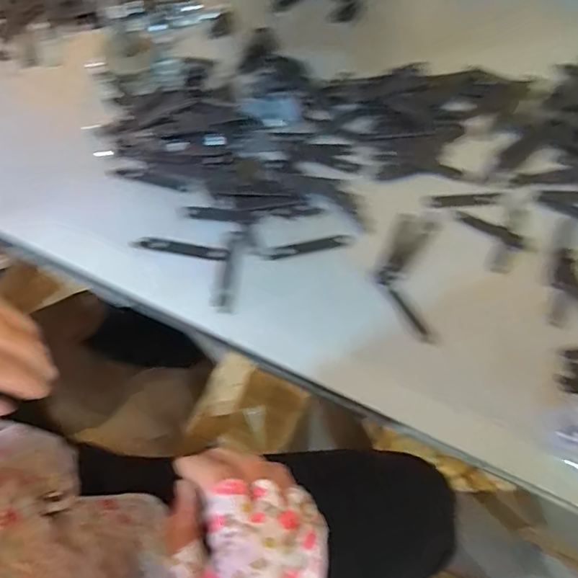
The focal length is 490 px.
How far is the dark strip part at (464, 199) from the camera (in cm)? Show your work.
Edges: (429, 202), (499, 198)
True span ~ 4.6 cm
Apparent span = sqrt((499 - 429)**2 + (202 - 198)**2) = 70 px
Depth = focal length * true span / apparent span = 490 * 4.6 / 70 = 32.2 cm
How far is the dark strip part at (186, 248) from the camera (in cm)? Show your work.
Edges: (135, 242), (227, 256)
True span ~ 5.8 cm
Apparent span = sqrt((227 - 135)**2 + (256 - 242)**2) = 93 px
Depth = focal length * true span / apparent span = 490 * 5.8 / 93 = 30.6 cm
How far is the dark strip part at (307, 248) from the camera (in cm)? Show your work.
Edges: (262, 256), (351, 238)
True span ~ 5.7 cm
Apparent span = sqrt((351 - 262)**2 + (256 - 238)**2) = 91 px
Depth = focal length * true span / apparent span = 490 * 5.7 / 91 = 30.7 cm
